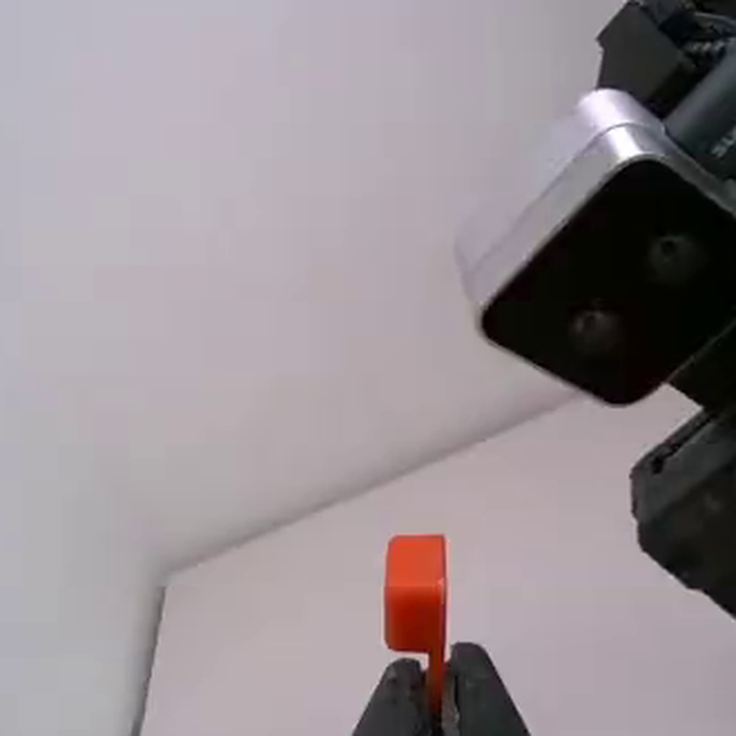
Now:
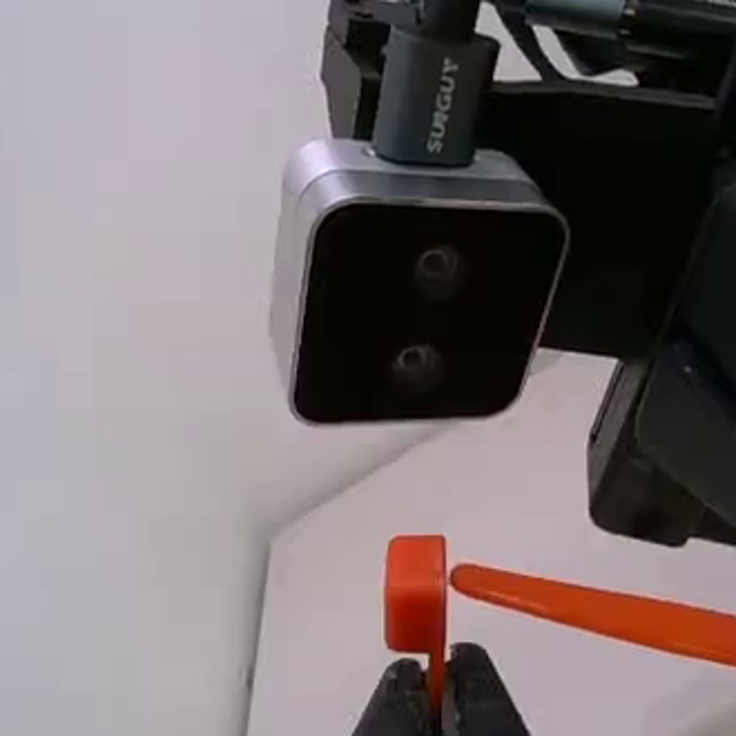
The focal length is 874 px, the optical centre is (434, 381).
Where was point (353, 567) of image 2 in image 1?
[257, 630]
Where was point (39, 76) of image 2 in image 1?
[6, 85]
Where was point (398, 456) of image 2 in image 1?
[311, 514]
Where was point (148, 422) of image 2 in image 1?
[60, 450]
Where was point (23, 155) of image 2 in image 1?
out of view
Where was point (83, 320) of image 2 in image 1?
[9, 337]
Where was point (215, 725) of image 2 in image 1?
out of view
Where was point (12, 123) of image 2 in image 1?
out of view
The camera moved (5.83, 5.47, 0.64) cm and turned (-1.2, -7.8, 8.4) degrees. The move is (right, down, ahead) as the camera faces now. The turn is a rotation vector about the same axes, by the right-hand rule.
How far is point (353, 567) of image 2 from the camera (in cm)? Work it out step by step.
In image 1: (257, 630)
Lens distortion: small
Without the rotation = (257, 630) rotated by (1.2, 7.8, -8.4) degrees = (414, 621)
Disparity in x = 414 - 353 = 61 px
Pixels from centre = 414 - 434 = -20 px
Depth = (focal length × move right - pixels from centre × move ahead) / disparity = (874 × 5.83 - (-20) × 0.64) / 61 = (5095.42 - (-12.8)) / 61 = 5108.22 / 61 = 83.7 cm
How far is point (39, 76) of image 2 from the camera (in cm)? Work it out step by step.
In image 1: (6, 85)
Lens distortion: small
Without the rotation = (6, 85) rotated by (1.2, 7.8, -8.4) degrees = (106, 136)
Disparity in x = 106 - 39 = 67 px
Pixels from centre = 106 - 434 = -328 px
Depth = (focal length × move right - pixels from centre × move ahead) / disparity = (874 × 5.83 - (-328) × 0.64) / 67 = (5095.42 - (-209.92)) / 67 = 5305.34 / 67 = 79.2 cm
